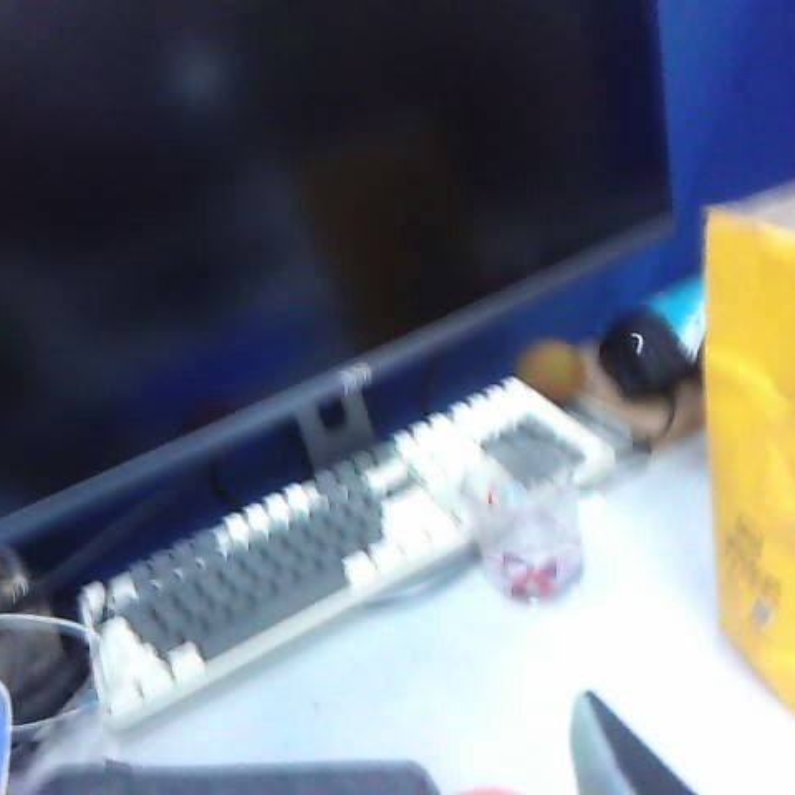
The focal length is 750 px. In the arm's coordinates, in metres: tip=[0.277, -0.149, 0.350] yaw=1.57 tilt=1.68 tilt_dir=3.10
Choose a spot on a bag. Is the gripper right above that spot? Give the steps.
Bag: pixel (789, 499)
Spot straight below the gripper: below the picture
Gap right in the picture ~ 0.166 m
Gap up in the picture ~ 0.239 m
Picture right, in the arm's axes = (cos(yaw), sin(yaw)) = (cos(1.57), sin(1.57)) = (0.001, 1.000)
Picture up, in the arm's axes = (-sin(yaw), cos(yaw)) = (-1.000, 0.001)
Move = gap right * picture right + gap up * picture up = 0.166 * (0.001, 1.000) + 0.239 * (-1.000, 0.001) = (-0.239, 0.166) m
New position = tip + move = (0.277, -0.149) + (-0.239, 0.166) = (0.038, 0.017) m
Distance to move = sqrt((-0.239)**2 + 0.166**2) = 0.291 m
Lined up (within 0.02 m)? 0.291 >= 0.02, so no
